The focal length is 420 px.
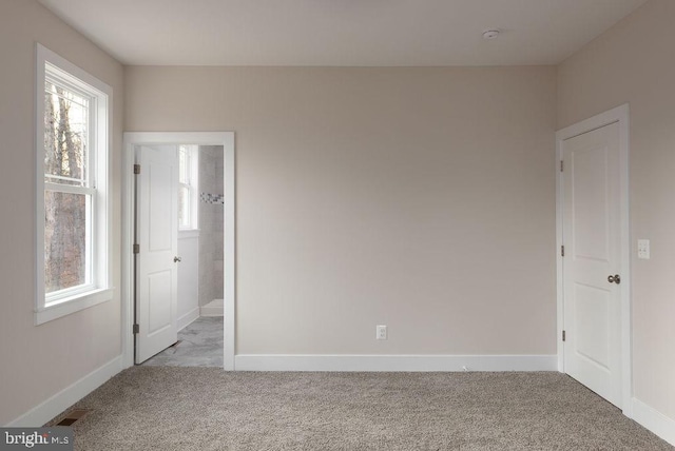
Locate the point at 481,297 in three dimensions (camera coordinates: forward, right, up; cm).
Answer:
(368, 127, -64)

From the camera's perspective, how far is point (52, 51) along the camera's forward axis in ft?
9.03

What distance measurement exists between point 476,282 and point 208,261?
401 centimetres

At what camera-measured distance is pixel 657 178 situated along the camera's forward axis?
8.46ft

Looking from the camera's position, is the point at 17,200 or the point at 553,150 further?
the point at 553,150

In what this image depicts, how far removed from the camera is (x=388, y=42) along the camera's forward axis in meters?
3.21

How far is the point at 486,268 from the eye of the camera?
368 centimetres

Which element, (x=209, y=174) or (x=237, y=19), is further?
(x=209, y=174)

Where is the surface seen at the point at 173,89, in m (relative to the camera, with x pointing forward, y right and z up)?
(3.69, -1.45, 1.21)

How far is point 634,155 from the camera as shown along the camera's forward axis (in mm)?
2760

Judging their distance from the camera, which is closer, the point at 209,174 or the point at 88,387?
the point at 88,387

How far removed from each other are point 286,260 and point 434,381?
1.59 metres

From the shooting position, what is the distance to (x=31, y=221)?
8.35 ft

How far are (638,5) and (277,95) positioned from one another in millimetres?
2671

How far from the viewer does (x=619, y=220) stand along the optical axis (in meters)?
2.88

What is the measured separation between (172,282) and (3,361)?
6.85 ft

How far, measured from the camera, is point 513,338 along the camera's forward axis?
3666mm

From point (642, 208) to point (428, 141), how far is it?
165cm

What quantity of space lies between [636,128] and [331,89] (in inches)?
90.6

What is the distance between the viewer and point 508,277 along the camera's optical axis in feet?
12.1

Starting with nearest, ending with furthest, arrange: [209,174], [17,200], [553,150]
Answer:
[17,200] < [553,150] < [209,174]

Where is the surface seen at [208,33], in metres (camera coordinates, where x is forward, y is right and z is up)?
(3.05, -0.94, 1.41)

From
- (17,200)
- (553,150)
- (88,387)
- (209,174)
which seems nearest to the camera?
(17,200)
